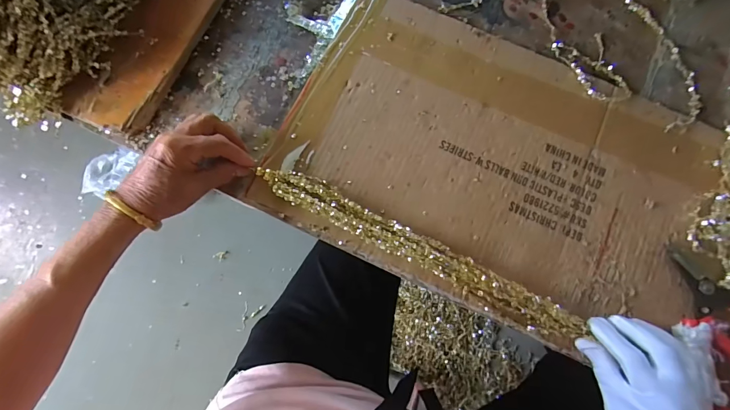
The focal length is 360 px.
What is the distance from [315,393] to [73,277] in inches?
9.27

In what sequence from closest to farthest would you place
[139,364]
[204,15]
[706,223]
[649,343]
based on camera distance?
1. [649,343]
2. [706,223]
3. [204,15]
4. [139,364]

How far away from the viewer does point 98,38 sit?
0.381 meters

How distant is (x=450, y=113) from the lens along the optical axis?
0.390 m

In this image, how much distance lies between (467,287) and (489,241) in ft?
0.178

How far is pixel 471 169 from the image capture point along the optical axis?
1.237 ft

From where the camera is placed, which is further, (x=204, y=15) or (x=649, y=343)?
(x=204, y=15)

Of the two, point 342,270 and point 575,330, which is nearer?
point 575,330

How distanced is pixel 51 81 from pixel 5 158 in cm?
91.9

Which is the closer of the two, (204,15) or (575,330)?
(575,330)

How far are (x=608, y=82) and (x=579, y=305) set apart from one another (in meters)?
0.248

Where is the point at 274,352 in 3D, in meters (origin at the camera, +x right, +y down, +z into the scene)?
(-0.108, 0.176, 0.424)

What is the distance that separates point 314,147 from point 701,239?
40.2 centimetres

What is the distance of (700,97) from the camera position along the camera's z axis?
0.398 meters

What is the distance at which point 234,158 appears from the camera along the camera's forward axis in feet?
1.173

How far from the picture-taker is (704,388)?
29.5cm

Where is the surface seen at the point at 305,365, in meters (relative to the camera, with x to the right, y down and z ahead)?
(-0.068, 0.183, 0.405)

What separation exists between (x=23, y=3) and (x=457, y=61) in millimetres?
420

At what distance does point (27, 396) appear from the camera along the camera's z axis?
274mm

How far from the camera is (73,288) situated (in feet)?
0.927

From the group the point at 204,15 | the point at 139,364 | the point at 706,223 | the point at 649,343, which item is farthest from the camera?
the point at 139,364

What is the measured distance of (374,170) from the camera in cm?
37.7

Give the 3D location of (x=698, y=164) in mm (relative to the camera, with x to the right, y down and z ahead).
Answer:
(343, -41, 367)
